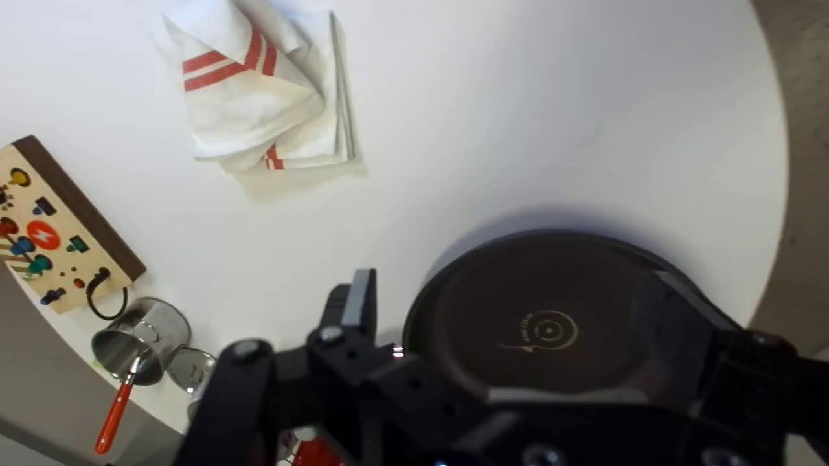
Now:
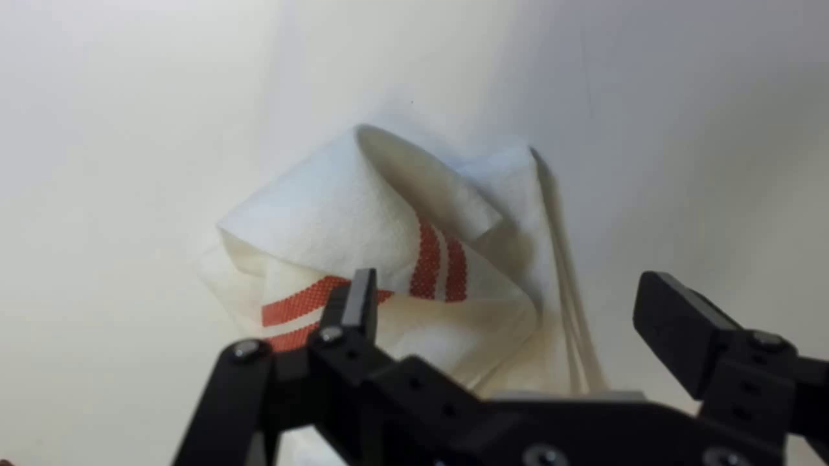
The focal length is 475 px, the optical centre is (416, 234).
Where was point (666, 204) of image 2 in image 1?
[393, 60]
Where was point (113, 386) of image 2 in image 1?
[93, 98]
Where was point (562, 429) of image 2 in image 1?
on the gripper
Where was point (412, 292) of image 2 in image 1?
[245, 64]
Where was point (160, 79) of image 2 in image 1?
out of view
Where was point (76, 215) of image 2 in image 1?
out of view
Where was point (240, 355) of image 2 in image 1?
on the gripper
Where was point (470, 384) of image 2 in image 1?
[283, 130]
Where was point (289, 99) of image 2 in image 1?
out of view
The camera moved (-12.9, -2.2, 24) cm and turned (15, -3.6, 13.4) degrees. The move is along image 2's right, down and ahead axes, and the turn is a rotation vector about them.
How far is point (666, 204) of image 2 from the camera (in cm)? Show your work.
In image 1: (393, 60)
Lens distortion: small
Without the rotation = (393, 60) rotated by (-15, 3.6, -13.4) degrees = (400, 197)
Disparity in x = 400 - 666 = -266 px
Pixels from centre = 400 - 416 = -16 px
Depth = (focal length · move right - pixels from centre · move ahead) / disparity = (475 · (-12.9) - (-16) · 24) / (-266) = (-6127.5 - (-384)) / (-266) = -5743.5 / (-266) = 21.6 cm
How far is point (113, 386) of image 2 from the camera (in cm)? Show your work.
In image 1: (93, 98)
Lens distortion: small
Without the rotation = (93, 98) rotated by (-15, 3.6, -13.4) degrees = (133, 297)
Disparity in y = 297 - 386 = -89 px
Pixels from centre = 297 - 234 = 63 px
Depth = (focal length · move down - pixels from centre · move ahead) / disparity = (475 · (-2.2) - 63 · 24) / (-89) = (-1045 - 1512) / (-89) = -2557 / (-89) = 28.7 cm
